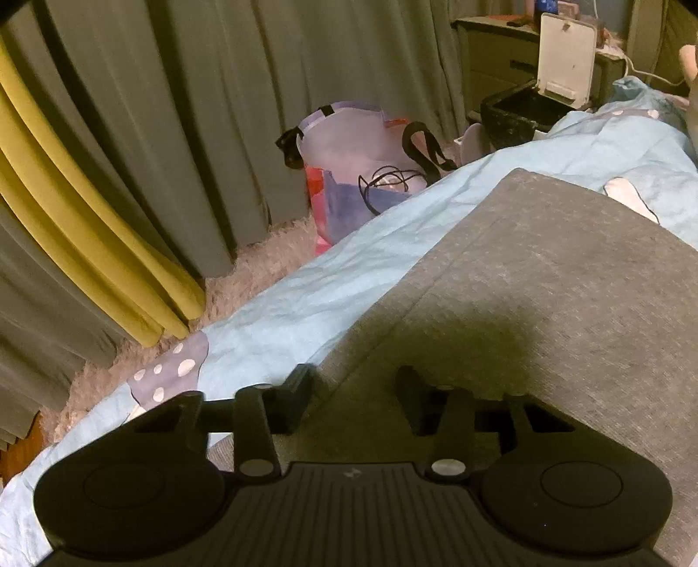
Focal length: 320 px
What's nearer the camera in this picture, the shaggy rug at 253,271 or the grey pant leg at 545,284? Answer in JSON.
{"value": "grey pant leg"}
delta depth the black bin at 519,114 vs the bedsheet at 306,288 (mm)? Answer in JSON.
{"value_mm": 311}
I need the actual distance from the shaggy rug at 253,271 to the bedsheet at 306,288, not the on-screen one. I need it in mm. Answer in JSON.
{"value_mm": 698}
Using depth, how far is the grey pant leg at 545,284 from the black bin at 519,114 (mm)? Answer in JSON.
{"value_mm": 571}
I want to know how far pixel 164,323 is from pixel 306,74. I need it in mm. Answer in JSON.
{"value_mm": 699}
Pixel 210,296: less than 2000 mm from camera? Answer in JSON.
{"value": true}
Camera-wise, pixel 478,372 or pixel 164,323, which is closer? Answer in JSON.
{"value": "pixel 478,372"}
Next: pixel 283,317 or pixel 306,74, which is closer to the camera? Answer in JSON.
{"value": "pixel 283,317"}
